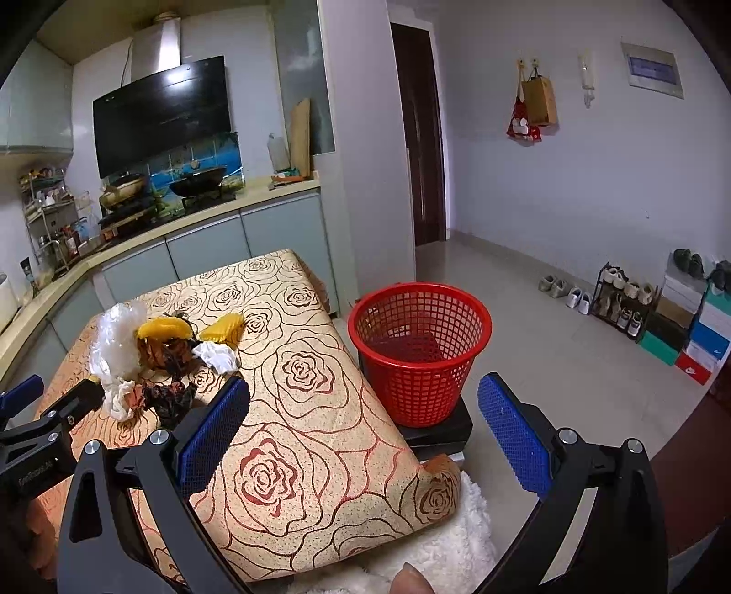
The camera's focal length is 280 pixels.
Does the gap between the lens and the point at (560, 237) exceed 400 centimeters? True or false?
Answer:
false
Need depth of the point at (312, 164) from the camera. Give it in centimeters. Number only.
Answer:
121.9
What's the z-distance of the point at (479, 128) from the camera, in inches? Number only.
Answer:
69.2
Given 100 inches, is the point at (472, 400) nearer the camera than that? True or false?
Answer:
true
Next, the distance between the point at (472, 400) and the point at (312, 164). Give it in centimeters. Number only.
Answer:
126.5
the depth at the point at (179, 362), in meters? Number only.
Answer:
0.321
